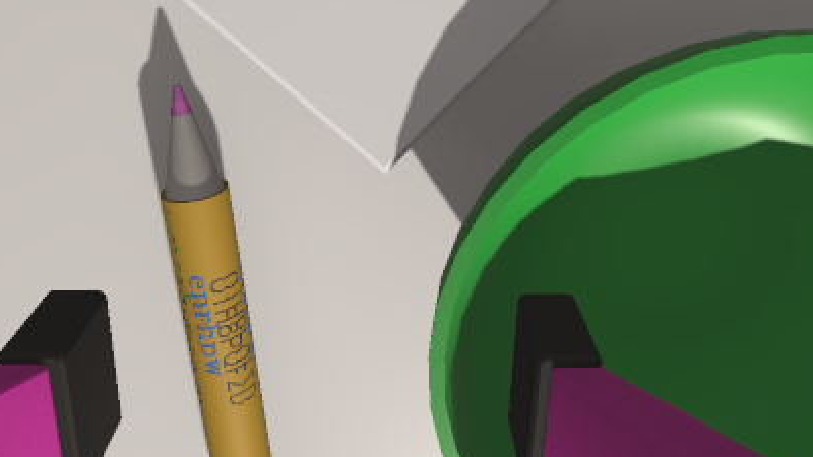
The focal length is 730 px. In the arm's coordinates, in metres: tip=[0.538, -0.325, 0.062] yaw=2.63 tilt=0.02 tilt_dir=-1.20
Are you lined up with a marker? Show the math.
Marker: at (216, 317)
Where the gripper would land: (346, 186)
Offset right in the picture ≈ -0.028 m
Offset up in the picture ≈ -0.027 m
Picture right, in the arm's axes = (cos(yaw), sin(yaw)) = (cos(2.63), sin(2.63)) = (-0.872, 0.490)
Picture up, in the arm's axes = (-sin(yaw), cos(yaw)) = (-0.490, -0.872)
Move = offset right × picture right + offset up × picture up = -0.028 × (-0.872, 0.490) + (-0.027) × (-0.490, -0.872) = (0.038, 0.010) m
Goal = tip + move = (0.538, -0.325) + (0.038, 0.010) = (0.576, -0.315) m
Length of the move = √(0.038² + 0.010²) = 0.039 m
Lined up (within 0.02 m)? 0.039 ≥ 0.02, so no
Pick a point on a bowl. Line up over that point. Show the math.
Bowl: at (718, 260)
Where the gripper would land: (346, 186)
Offset right in the picture ≈ 0.092 m
Offset up in the picture ≈ -0.016 m
Picture right, in the arm's axes = (cos(yaw), sin(yaw)) = (cos(2.63), sin(2.63)) = (-0.872, 0.490)
Picture up, in the arm's axes = (-sin(yaw), cos(yaw)) = (-0.490, -0.872)
Move = offset right × picture right + offset up × picture up = 0.092 × (-0.872, 0.490) + (-0.016) × (-0.490, -0.872) = (-0.072, 0.059) m
Goal = tip + move = (0.538, -0.325) + (-0.072, 0.059) = (0.466, -0.266) m
Length of the move = √((-0.072)² + 0.059²) = 0.093 m
Lined up before the move (within 0.02 m)? 0.093 ≥ 0.02, so no
